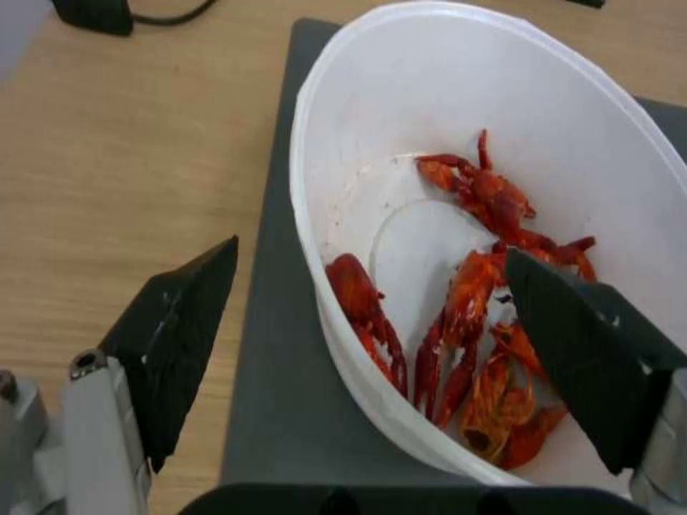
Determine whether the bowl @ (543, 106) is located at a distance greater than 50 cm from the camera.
no
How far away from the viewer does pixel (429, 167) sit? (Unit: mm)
Close to 299 mm.
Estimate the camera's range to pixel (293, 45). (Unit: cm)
It's roughly 36.5 cm from the lens.
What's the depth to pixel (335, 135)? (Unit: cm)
Pixel (335, 135) sits about 24.7 cm away.
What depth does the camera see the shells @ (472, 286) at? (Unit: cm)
23.3 cm.
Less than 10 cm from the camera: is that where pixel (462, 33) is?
no
